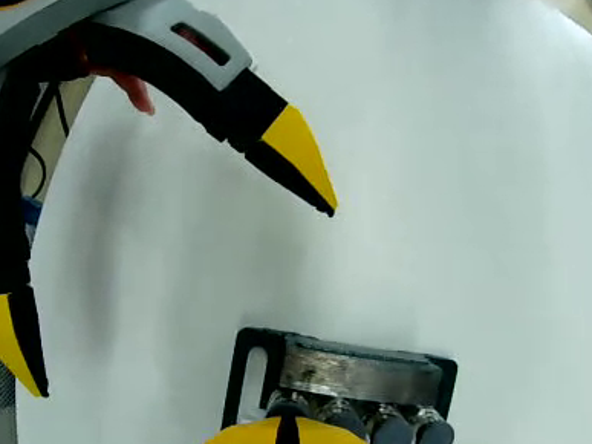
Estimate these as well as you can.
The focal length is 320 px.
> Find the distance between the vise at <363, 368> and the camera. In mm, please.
138 mm
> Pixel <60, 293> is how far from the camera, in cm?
18.8 cm
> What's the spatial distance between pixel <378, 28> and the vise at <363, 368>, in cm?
27.7 cm
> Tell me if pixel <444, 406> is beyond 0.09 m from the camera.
yes
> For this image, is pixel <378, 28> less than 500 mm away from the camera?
yes
